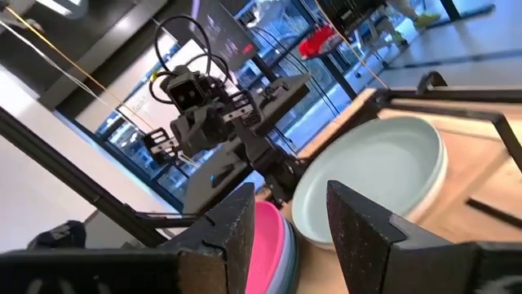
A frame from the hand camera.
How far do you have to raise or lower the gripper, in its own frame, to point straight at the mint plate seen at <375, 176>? Shift 8.4 centimetres down.
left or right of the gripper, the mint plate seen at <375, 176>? Right, judging by the image.
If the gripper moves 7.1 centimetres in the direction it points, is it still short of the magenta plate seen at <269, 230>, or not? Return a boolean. true
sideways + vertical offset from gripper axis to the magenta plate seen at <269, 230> Shift 0.8 centimetres left and 15.3 centimetres down.
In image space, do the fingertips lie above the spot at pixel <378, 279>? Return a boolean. True.
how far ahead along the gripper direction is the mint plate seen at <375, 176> The mint plate seen at <375, 176>: 17.8 centimetres.
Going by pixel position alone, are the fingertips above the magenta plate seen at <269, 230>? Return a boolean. True.
